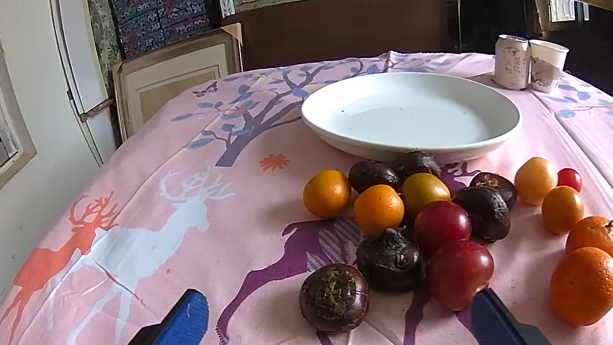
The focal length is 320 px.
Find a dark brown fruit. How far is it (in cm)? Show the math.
Pixel: (334, 298)
Endpoints: (299, 302), (368, 295)
Size in the image = √((368 - 299)² + (302 - 295)²) = 69 px
Real size ≈ 4.0 cm
Distance = focal length · real size / size in the image = 320 · 4.0 / 69 = 18.6 cm
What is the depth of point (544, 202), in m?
0.211
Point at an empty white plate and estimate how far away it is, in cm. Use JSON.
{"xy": [410, 117], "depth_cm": 38.1}
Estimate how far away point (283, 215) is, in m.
0.265
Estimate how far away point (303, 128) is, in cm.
38.9
